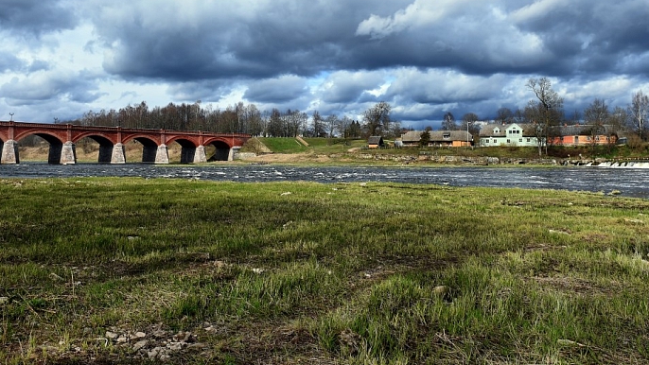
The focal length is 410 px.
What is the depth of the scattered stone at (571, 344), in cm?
478.1
